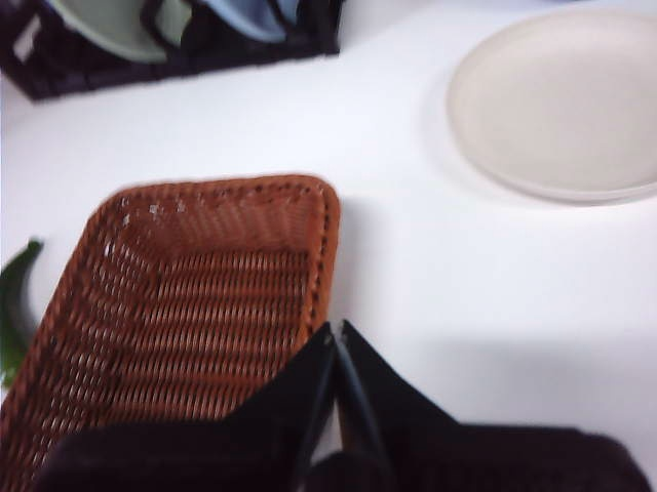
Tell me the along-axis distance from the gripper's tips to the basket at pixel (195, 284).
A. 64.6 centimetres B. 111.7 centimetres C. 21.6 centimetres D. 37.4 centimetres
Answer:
C
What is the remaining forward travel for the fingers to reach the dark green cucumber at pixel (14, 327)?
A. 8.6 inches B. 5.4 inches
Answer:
A
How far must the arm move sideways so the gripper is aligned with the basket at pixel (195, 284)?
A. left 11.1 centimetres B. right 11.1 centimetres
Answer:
A
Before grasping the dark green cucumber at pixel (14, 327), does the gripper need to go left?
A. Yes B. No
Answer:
A
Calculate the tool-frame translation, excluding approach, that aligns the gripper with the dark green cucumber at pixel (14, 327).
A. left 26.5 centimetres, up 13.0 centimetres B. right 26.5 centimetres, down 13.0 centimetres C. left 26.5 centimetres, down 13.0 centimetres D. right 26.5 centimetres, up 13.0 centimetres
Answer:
C
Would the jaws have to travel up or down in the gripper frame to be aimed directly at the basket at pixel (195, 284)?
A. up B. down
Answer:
B
